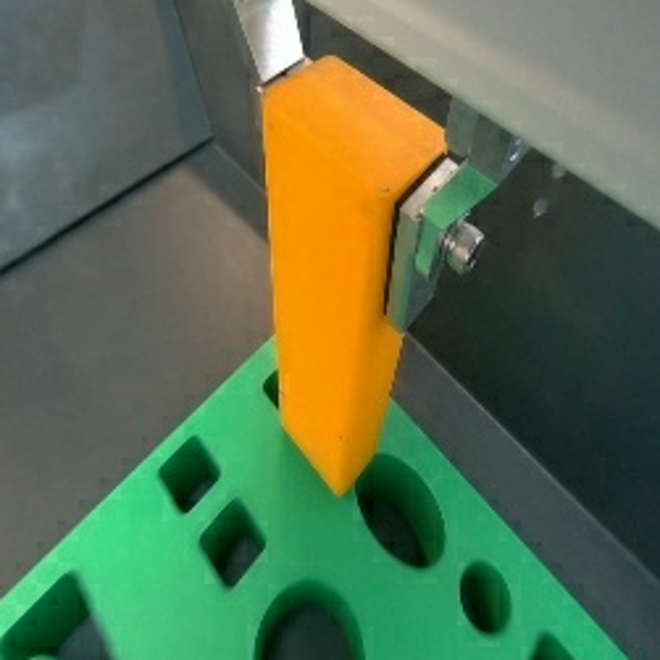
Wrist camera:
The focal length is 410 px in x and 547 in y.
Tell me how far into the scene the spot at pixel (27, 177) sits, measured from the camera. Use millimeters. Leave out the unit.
353
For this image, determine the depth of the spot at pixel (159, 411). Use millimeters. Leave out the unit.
294
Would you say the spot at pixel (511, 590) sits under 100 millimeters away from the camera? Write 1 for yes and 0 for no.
0
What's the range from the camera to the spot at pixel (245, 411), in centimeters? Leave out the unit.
24.6
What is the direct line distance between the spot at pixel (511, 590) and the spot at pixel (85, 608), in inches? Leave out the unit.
9.0
